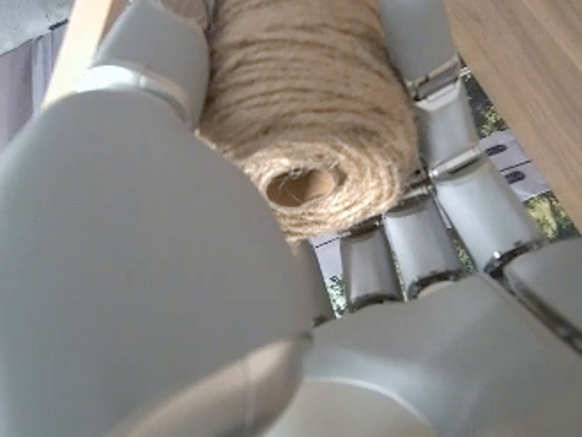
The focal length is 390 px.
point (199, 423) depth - 47 mm
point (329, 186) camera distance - 107 mm
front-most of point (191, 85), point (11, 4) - point (191, 85)
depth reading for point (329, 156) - 96 mm
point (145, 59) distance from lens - 76 mm
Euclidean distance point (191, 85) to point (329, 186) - 44 mm
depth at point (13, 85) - 860 mm
